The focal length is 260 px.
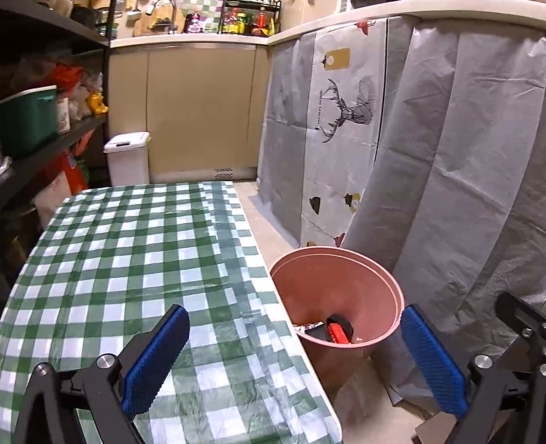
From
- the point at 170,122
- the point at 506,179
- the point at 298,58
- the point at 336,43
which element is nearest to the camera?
the point at 506,179

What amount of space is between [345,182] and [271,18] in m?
1.484

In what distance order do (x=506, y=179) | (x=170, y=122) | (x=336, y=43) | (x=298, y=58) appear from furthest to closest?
(x=170, y=122) > (x=298, y=58) > (x=336, y=43) > (x=506, y=179)

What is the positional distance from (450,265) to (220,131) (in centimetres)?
125.1

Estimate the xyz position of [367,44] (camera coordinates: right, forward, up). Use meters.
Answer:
(0.210, 0.489, 0.422)

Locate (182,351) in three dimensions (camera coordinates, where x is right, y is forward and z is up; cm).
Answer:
(-10.8, 26.8, -14.9)

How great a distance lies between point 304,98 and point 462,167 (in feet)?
1.935

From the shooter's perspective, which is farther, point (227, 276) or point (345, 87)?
point (345, 87)

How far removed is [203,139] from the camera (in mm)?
1324

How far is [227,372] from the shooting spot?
0.251 metres

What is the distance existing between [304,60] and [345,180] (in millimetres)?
458

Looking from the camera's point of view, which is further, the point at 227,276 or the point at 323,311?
the point at 323,311

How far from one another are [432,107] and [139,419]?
61.8 centimetres

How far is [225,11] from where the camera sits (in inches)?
52.93

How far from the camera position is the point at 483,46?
0.823 ft

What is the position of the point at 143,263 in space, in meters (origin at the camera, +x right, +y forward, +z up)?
(-0.214, 0.396, -0.065)

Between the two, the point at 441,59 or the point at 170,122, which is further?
the point at 170,122

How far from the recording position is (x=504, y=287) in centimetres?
27.2

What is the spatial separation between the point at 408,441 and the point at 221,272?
0.560m

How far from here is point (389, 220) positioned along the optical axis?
49.7 cm

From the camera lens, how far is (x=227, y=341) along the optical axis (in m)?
0.288

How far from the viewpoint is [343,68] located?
58.8 centimetres

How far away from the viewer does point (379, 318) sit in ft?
1.525
